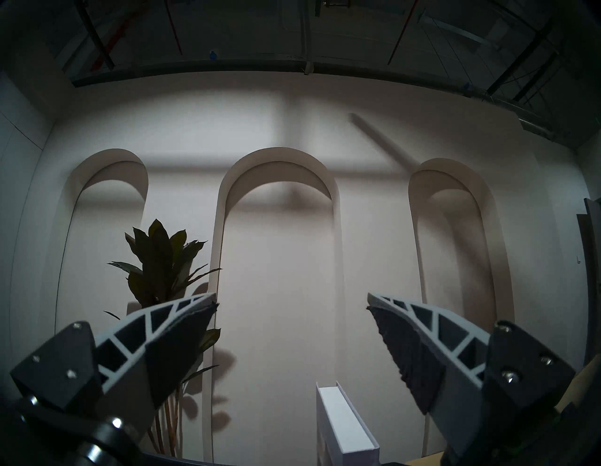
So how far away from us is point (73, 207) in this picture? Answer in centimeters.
Around 157 centimeters.

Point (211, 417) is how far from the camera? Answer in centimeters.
Around 124 centimeters.

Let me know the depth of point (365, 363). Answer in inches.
Around 48 inches.

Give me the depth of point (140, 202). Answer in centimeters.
Around 162 centimeters.

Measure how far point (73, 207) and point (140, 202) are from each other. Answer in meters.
Around 0.65 meters.

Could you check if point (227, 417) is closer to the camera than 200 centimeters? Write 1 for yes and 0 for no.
1

